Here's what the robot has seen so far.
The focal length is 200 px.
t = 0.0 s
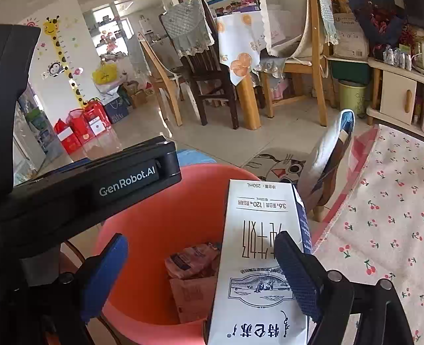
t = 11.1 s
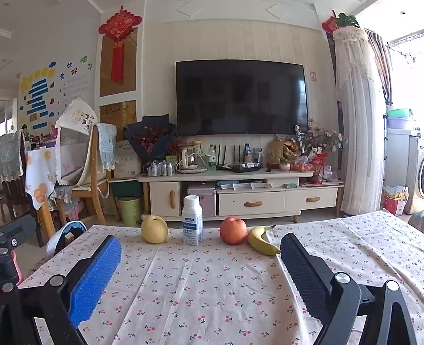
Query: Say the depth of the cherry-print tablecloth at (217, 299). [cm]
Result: 32.7
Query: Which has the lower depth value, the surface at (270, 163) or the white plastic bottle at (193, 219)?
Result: white plastic bottle at (193, 219)
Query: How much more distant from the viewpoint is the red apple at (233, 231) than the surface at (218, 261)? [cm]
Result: 7.3
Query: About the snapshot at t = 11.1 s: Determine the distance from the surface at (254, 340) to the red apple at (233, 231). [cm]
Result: 31.6
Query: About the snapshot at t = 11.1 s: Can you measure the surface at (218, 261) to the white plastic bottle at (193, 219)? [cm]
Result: 13.2
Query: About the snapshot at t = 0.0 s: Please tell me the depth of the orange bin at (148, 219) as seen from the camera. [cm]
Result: 27.9
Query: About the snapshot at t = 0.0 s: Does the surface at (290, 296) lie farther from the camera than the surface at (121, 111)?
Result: no
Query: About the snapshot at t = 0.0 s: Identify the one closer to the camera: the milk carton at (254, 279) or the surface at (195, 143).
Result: milk carton at (254, 279)
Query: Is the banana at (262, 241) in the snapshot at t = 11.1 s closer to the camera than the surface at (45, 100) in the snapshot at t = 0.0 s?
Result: yes
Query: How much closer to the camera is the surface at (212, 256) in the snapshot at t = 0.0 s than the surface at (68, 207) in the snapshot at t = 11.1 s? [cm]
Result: 114.8
